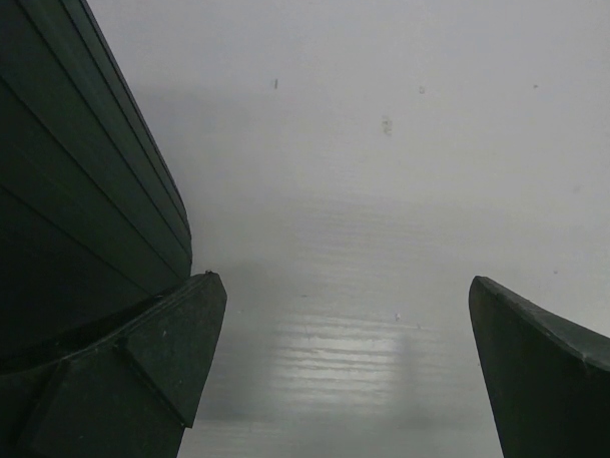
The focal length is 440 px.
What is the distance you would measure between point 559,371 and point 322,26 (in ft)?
0.903

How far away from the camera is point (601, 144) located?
0.250 metres

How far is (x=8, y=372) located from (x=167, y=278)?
0.366 feet

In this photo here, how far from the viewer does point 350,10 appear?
11.78 inches

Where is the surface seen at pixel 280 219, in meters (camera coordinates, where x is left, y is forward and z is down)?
(0.012, 0.241, -0.005)

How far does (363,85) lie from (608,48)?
0.178 metres

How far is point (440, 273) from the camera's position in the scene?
22.5 cm

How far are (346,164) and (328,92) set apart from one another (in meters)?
0.053

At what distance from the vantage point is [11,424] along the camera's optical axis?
66 mm

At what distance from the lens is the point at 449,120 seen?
0.261 meters

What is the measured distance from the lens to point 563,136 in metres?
0.253

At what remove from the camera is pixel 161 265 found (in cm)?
17.6

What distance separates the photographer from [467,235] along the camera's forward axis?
23.2 cm

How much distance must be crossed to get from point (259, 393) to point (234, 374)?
1.5cm

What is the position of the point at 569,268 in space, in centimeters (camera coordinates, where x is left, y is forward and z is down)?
(-14.5, 22.1, 2.1)

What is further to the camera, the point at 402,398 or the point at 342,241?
the point at 342,241

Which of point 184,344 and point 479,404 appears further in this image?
point 479,404

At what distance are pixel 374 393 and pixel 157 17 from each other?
0.272m

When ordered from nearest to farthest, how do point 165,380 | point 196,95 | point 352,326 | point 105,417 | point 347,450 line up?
1. point 105,417
2. point 165,380
3. point 347,450
4. point 352,326
5. point 196,95

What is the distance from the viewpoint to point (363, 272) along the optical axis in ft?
0.746

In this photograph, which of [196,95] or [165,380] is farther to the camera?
[196,95]

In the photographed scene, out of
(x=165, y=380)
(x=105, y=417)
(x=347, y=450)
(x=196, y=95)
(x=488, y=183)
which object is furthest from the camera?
(x=196, y=95)

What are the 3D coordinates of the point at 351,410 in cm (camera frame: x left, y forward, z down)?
(-2.2, 20.2, 8.5)
